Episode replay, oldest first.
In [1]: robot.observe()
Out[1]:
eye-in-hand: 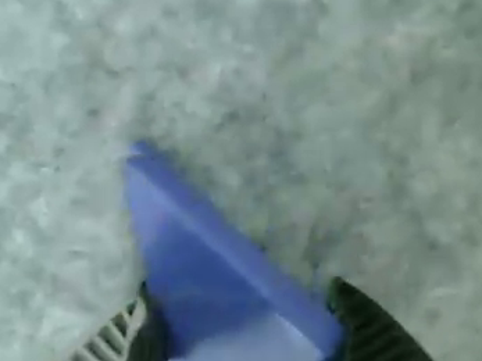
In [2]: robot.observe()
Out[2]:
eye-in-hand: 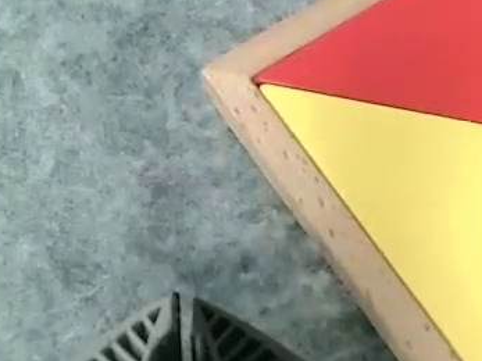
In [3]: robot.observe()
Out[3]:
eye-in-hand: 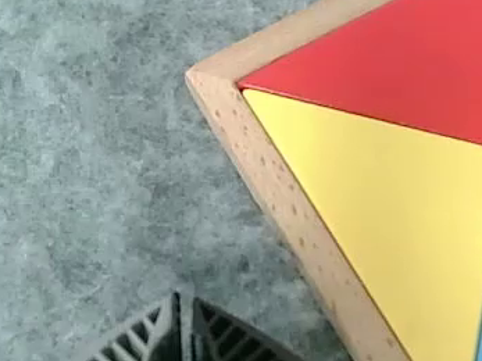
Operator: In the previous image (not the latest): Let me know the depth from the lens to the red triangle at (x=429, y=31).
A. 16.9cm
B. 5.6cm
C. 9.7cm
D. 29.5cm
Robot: A
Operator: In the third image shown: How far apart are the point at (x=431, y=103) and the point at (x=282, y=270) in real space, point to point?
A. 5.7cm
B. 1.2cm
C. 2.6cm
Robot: A
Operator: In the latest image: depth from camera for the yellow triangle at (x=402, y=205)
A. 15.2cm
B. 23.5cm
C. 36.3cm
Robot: A
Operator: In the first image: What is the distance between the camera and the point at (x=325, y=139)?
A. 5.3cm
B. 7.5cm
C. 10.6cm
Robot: C
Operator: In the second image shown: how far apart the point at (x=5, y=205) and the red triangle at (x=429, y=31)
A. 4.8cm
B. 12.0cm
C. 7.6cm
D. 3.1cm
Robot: B
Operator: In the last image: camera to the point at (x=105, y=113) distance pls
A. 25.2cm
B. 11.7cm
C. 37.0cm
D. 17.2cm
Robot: D
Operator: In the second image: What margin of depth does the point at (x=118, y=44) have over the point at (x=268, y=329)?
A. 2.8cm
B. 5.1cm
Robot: A
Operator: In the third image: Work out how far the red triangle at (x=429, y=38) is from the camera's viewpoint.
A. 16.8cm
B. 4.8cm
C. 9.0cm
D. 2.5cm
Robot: A
